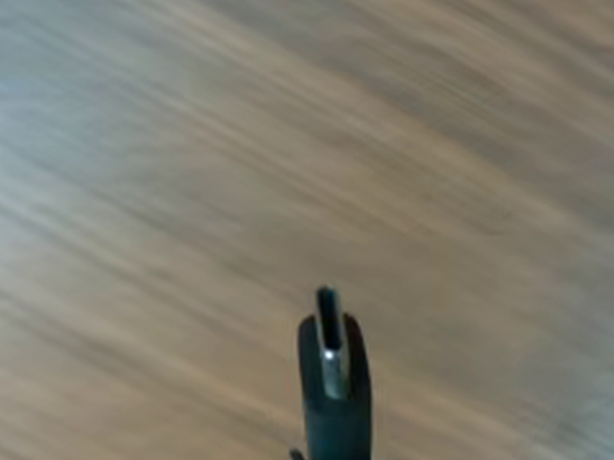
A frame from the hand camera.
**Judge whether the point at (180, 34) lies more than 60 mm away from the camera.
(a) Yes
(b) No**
a

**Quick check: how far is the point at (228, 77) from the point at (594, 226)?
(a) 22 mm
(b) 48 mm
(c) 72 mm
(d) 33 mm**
c

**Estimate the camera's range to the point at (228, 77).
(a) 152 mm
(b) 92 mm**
a

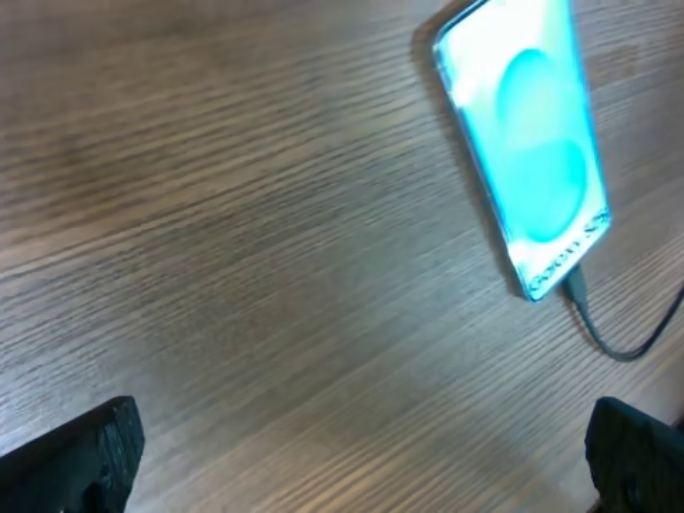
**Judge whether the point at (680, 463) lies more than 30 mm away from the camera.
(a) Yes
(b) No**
a

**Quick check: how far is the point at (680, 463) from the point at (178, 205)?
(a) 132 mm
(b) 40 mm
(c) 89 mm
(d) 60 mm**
a

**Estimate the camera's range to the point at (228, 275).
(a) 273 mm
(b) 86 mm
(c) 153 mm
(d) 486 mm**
c

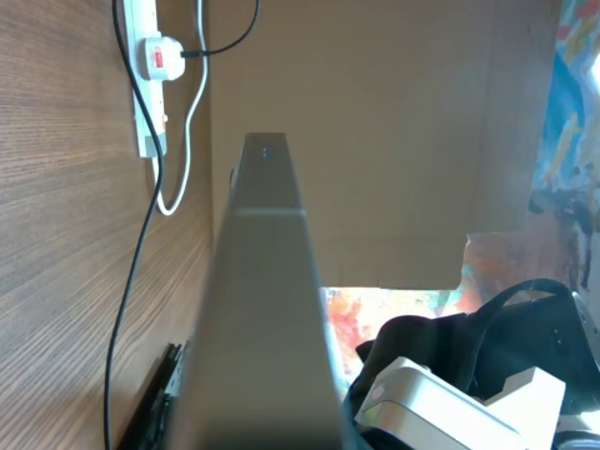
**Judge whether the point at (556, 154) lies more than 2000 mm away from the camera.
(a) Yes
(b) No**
a

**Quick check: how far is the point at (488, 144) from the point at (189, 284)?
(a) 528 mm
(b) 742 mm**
b

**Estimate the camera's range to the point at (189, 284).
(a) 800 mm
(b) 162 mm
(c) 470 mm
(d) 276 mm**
a

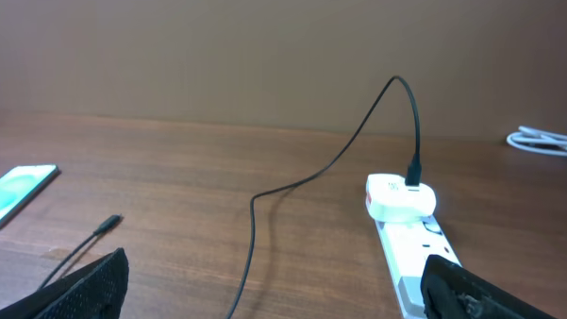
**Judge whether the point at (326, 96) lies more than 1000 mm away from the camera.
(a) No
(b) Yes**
a

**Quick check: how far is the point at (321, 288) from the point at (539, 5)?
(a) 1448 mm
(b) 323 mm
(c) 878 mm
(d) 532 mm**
d

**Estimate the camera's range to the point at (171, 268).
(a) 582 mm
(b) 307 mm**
b

